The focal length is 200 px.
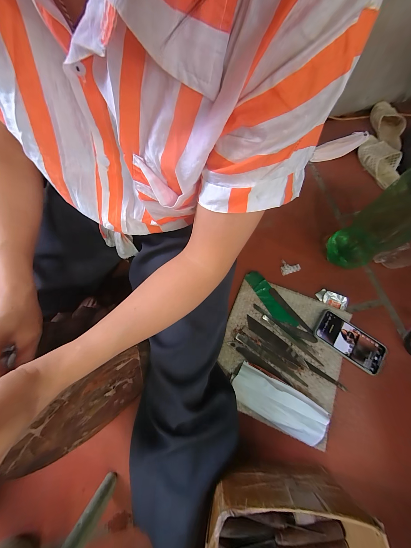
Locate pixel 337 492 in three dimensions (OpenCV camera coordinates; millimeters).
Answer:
(212, 351, 329)

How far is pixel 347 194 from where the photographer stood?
650 mm

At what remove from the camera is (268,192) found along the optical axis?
0.19m

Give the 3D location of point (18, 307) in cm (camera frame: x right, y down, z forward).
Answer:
(-23.1, 4.1, 25.3)

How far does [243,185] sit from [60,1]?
6.87 inches

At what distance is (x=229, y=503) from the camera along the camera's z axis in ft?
0.95

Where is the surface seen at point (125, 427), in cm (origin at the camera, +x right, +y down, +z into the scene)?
(-17.1, 32.7, 43.7)

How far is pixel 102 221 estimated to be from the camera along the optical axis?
29.3 centimetres

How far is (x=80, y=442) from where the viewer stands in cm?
36.1

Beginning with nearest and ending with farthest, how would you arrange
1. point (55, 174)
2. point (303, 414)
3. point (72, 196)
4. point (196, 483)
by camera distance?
point (55, 174)
point (72, 196)
point (196, 483)
point (303, 414)

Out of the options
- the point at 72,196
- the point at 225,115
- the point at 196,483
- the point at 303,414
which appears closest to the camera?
the point at 225,115

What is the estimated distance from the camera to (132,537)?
379mm

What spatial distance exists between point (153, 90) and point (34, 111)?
4.74 inches

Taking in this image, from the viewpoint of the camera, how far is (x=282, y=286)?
0.54 metres

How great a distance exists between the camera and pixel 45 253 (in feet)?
1.14

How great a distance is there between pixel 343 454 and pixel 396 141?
0.89 metres

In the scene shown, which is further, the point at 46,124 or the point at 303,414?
the point at 303,414

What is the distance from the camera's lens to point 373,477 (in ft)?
1.34

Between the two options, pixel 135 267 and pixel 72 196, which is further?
pixel 135 267

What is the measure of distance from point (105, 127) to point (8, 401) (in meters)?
0.26

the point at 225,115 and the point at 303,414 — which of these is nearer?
the point at 225,115

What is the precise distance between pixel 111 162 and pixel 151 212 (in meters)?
0.07

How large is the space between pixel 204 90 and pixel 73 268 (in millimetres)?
355
